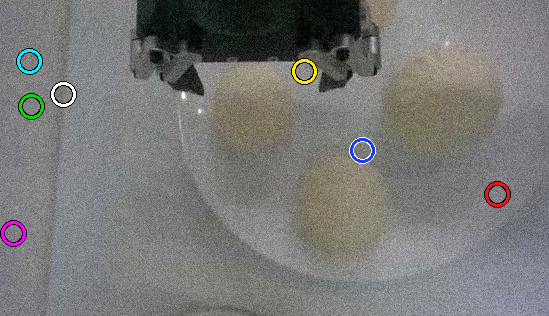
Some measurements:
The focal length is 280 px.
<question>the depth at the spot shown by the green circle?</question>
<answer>0.345 m</answer>
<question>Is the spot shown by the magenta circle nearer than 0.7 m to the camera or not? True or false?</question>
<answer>True</answer>
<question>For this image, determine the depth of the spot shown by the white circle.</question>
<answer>0.364 m</answer>
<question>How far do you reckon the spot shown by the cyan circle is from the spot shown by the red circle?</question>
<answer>0.500 m</answer>
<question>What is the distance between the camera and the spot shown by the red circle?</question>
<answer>0.203 m</answer>
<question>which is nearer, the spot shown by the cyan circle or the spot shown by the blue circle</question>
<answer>The spot shown by the blue circle</answer>
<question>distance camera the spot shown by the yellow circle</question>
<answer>0.264 m</answer>
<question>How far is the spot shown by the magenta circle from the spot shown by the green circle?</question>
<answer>0.161 m</answer>
